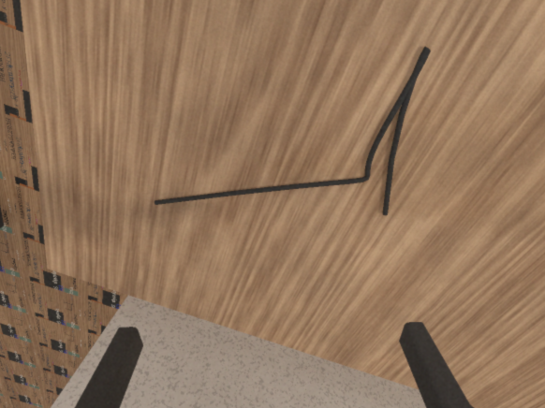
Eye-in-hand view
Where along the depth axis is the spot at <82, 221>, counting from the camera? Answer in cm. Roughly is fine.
27
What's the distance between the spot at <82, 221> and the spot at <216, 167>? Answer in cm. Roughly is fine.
14
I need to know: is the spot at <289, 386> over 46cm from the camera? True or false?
True.
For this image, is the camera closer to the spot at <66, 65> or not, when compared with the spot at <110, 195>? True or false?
True.
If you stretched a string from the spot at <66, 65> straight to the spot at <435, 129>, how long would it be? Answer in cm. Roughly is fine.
24
